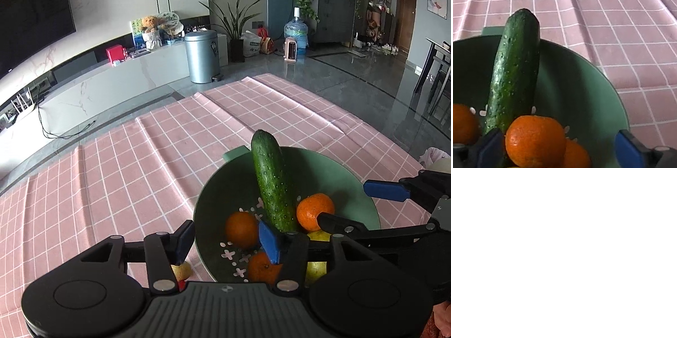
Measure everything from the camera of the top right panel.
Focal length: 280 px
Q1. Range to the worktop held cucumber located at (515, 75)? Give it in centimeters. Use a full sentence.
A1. Measured from the camera, the worktop held cucumber located at (515, 75) is 20.9 cm away.

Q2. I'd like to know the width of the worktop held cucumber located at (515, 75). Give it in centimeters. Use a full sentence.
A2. To fit around the worktop held cucumber located at (515, 75), the fingers should spread 3.6 cm.

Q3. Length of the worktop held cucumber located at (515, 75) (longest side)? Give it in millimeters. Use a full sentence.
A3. The true length of the worktop held cucumber located at (515, 75), not its pixel size, is 101 mm.

